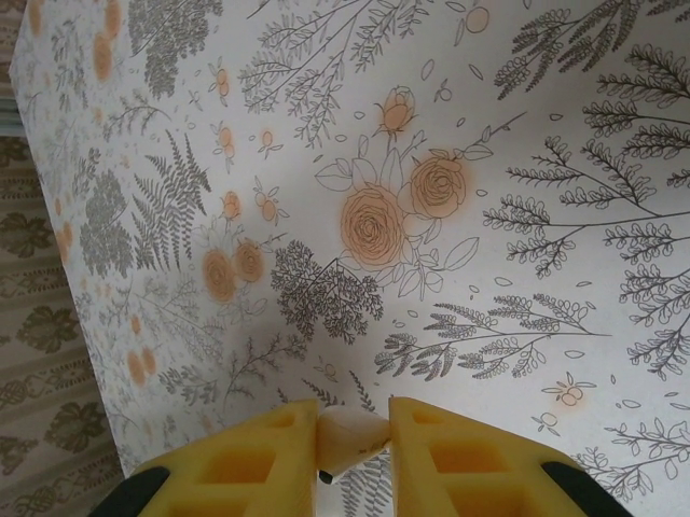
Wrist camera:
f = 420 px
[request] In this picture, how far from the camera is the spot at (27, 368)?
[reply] approximately 56.1 centimeters
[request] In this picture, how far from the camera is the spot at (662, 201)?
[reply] approximately 13.2 centimeters
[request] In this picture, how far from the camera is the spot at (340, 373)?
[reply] approximately 24.1 centimeters
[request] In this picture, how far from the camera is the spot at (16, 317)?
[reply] approximately 57.0 centimeters
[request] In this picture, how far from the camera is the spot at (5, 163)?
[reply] approximately 61.4 centimeters
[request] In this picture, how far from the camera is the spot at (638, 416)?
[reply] approximately 14.6 centimeters
